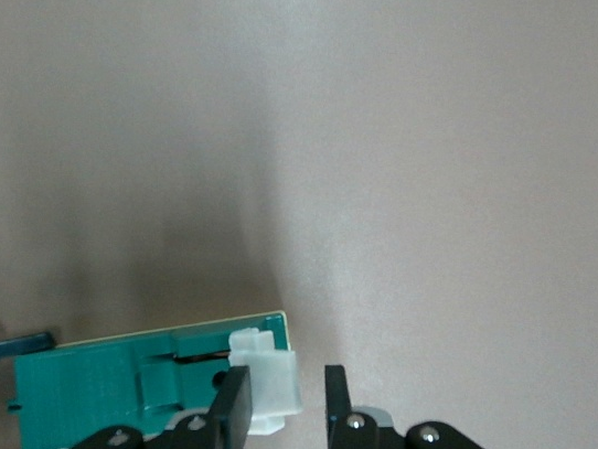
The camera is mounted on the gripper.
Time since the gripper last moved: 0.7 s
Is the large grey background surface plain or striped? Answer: Plain
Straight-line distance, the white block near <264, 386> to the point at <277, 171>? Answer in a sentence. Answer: The point at <277, 171> lies at a distance from the white block near <264, 386> of about 11.5 centimetres.
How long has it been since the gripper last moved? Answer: It has been 0.7 seconds since the gripper last moved.
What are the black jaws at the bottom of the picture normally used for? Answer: They are normally used to grip and hold objects.
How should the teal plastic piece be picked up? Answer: Gently, by its outer edges.
